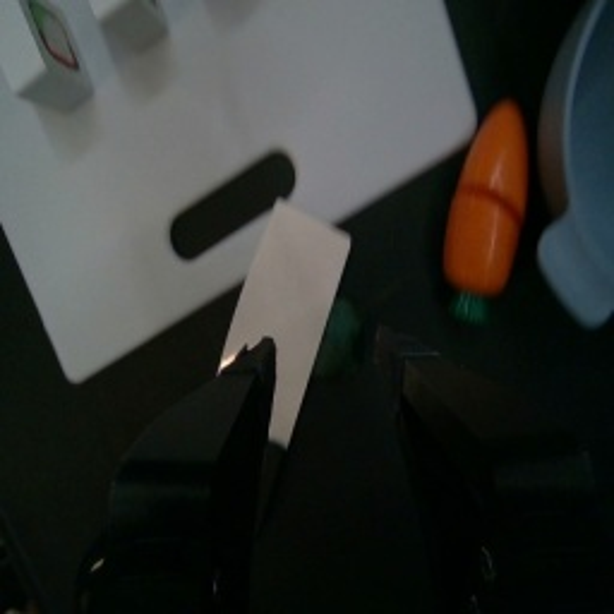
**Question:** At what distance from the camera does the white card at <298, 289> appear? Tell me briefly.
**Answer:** Looking through the camera, the white card at <298, 289> is about 9.1 inches away.

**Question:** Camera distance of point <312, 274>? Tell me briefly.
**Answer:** The estimated depth of point <312, 274> from the camera is 9.1 inches.

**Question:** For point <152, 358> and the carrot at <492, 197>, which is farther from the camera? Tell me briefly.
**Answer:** Comparing point <152, 358> with the carrot at <492, 197>, the object at greater depth is point <152, 358>.

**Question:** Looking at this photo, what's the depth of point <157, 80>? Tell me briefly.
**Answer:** Point <157, 80> is at a depth of 8.9 inches.

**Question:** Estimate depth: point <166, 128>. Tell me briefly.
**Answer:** In camera coordinates, point <166, 128> has a depth of 9.0 inches.

